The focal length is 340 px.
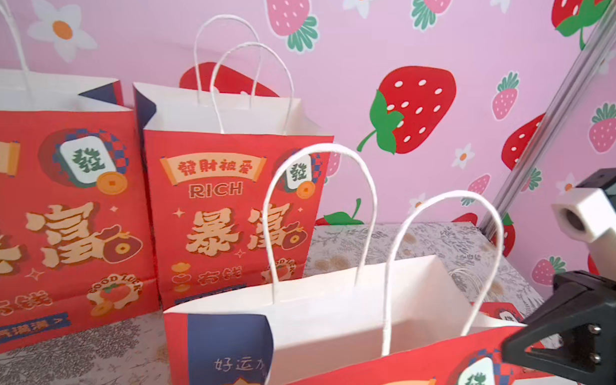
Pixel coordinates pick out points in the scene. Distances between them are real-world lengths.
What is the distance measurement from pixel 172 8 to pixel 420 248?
581 millimetres

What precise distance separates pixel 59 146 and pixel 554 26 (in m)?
0.814

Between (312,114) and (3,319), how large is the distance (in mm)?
463

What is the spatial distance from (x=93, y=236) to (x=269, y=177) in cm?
19.2

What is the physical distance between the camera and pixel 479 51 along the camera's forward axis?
0.634m

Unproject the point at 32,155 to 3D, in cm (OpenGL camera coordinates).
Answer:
(-22.9, 2.5, -33.4)

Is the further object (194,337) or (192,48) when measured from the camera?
(192,48)

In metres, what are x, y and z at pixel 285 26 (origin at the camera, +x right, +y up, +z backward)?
(-0.025, 0.216, -0.525)

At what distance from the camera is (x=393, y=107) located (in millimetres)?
644

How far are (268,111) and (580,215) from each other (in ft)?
1.230

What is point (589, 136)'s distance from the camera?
67.2 centimetres

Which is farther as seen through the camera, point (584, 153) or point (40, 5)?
point (584, 153)

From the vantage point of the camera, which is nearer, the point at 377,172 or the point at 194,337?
the point at 194,337

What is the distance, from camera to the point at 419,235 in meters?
0.762

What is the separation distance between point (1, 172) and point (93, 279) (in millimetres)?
137

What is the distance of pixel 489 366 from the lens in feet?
0.681

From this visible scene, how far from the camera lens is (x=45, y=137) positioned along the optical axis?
0.332 m

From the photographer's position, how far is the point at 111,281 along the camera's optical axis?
0.427 metres

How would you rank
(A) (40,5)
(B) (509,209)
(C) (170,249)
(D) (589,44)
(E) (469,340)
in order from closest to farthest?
1. (E) (469,340)
2. (C) (170,249)
3. (A) (40,5)
4. (D) (589,44)
5. (B) (509,209)

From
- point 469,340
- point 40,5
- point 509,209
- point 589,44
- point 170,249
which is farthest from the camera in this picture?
point 509,209

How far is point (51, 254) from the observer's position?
0.379 metres

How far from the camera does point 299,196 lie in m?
0.450

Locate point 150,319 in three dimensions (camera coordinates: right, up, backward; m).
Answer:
(-0.211, -0.167, -0.480)
